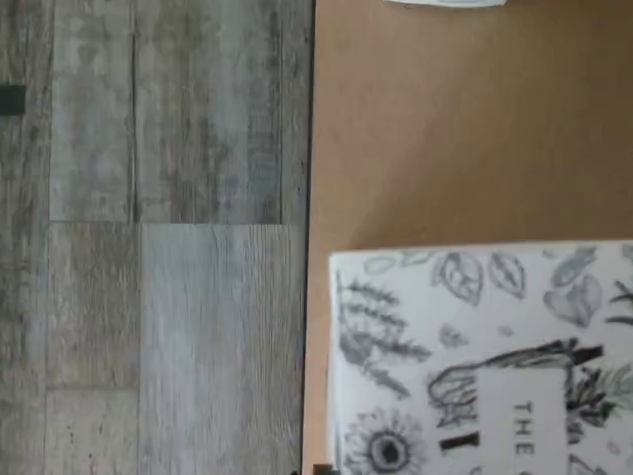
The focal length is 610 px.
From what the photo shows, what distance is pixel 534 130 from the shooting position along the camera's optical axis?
0.295m

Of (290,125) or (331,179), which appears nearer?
(331,179)

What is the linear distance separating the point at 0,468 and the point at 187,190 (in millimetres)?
193

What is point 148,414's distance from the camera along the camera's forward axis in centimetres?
35.9

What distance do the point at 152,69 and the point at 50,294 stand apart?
0.474ft

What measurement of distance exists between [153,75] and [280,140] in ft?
0.275

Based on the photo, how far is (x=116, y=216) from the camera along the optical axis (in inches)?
14.35

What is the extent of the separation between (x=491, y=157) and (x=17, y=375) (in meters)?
0.289

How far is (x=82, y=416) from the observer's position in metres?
0.358

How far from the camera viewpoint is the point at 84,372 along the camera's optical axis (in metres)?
0.360

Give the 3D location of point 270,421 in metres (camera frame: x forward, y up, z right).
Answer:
(0.361, -0.108, -0.027)

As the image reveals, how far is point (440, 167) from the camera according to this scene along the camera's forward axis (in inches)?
11.56

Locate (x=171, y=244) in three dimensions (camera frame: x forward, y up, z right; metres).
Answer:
(0.364, -0.004, -0.086)

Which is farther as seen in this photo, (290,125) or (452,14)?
(290,125)

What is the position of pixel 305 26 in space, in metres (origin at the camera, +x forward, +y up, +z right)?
(0.372, 0.126, -0.007)

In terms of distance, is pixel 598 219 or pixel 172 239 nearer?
pixel 598 219

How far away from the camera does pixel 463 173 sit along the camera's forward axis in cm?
29.4

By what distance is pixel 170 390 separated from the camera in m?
0.360

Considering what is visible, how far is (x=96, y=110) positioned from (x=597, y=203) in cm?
27.9

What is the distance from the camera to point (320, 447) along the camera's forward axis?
0.285 metres

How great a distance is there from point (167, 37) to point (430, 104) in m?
0.170
